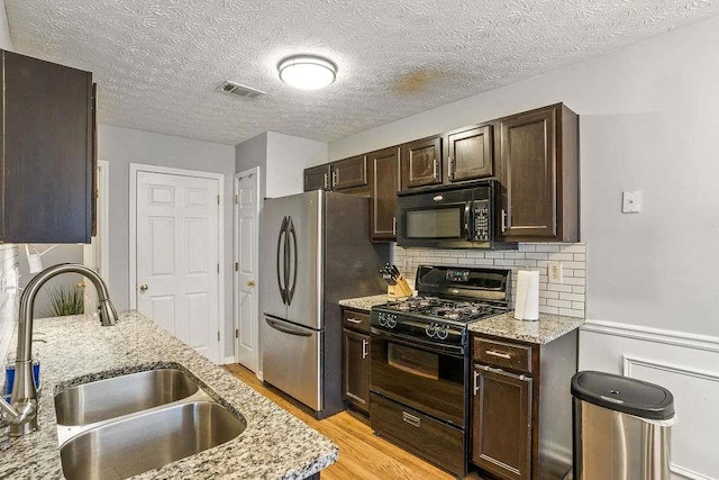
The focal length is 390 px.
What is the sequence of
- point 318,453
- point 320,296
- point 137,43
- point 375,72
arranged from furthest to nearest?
1. point 320,296
2. point 375,72
3. point 137,43
4. point 318,453

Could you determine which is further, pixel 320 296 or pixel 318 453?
pixel 320 296

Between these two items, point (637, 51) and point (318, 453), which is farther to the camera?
point (637, 51)

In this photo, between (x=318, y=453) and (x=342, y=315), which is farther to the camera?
(x=342, y=315)

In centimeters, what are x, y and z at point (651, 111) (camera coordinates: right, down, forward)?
(158, -70, 209)

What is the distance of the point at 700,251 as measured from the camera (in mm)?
1929

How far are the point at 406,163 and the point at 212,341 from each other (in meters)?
2.85

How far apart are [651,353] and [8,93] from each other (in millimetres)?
2846

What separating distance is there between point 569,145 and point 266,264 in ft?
8.52

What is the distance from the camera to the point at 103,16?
1.86 m

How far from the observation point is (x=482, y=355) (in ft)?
7.08

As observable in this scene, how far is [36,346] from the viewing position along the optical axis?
183 cm

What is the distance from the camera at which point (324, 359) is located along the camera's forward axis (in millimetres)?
3023

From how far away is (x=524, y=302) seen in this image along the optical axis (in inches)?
91.4

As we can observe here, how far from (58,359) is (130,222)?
7.79ft

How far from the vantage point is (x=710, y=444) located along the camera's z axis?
74.5 inches

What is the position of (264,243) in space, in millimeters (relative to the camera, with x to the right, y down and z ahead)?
(-891, 32, 3619)

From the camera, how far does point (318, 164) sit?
4188 mm

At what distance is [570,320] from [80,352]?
2.56 meters

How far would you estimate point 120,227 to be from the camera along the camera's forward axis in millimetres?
3650

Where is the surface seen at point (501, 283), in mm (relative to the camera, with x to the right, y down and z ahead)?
(984, 303, 2670)

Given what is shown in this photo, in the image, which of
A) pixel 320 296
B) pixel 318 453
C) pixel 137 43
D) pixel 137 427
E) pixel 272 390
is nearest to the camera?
pixel 318 453

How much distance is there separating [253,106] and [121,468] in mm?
2624
